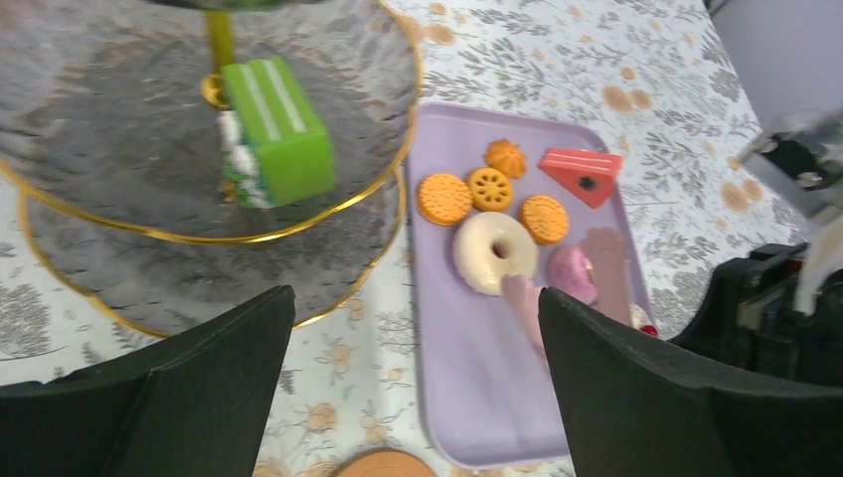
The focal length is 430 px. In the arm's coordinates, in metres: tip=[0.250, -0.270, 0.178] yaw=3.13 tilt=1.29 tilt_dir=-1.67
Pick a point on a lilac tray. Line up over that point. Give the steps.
Lilac tray: at (493, 419)
Going straight down, the gripper lands at: (345, 362)
Offset right in the picture ≈ 0.112 m
Offset up in the picture ≈ -0.038 m
Picture right, in the arm's axes = (cos(yaw), sin(yaw)) = (cos(3.13), sin(3.13)) = (-1.000, 0.012)
Picture up, in the arm's axes = (-sin(yaw), cos(yaw)) = (-0.012, -1.000)
Move = offset right * picture right + offset up * picture up = 0.112 * (-1.000, 0.012) + (-0.038) * (-0.012, -1.000) = (-0.112, 0.039) m
Goal = tip + move = (0.250, -0.270) + (-0.112, 0.039) = (0.138, -0.231) m
Distance to move = sqrt((-0.112)^2 + 0.039^2) = 0.119 m
Lined up before moving (within 0.02 m)? 0.119 >= 0.02, so no
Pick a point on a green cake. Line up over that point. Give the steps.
Green cake: at (276, 138)
Going straight down, the gripper lands at: (345, 362)
Offset right in the picture ≈ -0.055 m
Offset up in the picture ≈ 0.063 m
Picture right, in the arm's axes = (cos(yaw), sin(yaw)) = (cos(3.13), sin(3.13)) = (-1.000, 0.012)
Picture up, in the arm's axes = (-sin(yaw), cos(yaw)) = (-0.012, -1.000)
Move = offset right * picture right + offset up * picture up = -0.055 * (-1.000, 0.012) + 0.063 * (-0.012, -1.000) = (0.054, -0.064) m
Goal = tip + move = (0.250, -0.270) + (0.054, -0.064) = (0.304, -0.334) m
Distance to move = sqrt(0.054^2 + (-0.064)^2) = 0.084 m
Lined up before moving (within 0.02 m)? 0.084 >= 0.02, so no
